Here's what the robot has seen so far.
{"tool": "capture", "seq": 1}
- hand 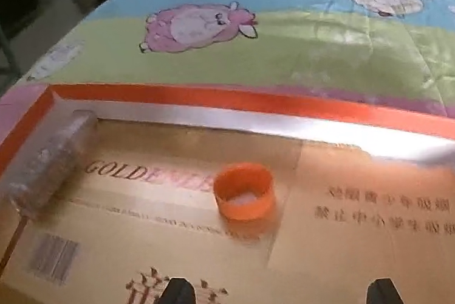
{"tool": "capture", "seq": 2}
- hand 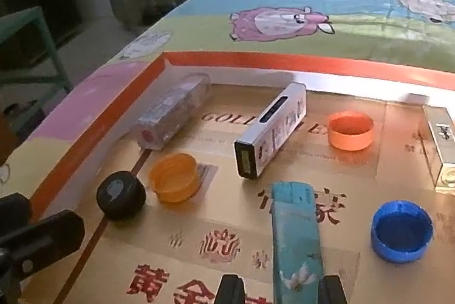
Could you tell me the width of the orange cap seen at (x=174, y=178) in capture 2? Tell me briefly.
Best guess: 31 mm.

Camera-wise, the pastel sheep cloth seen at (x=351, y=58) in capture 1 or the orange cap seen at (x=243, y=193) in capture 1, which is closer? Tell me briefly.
The nearer one is the orange cap.

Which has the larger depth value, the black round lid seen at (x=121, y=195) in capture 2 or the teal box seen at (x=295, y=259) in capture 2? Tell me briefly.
Looks like the black round lid.

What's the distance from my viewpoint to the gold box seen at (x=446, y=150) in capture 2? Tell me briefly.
199 mm.

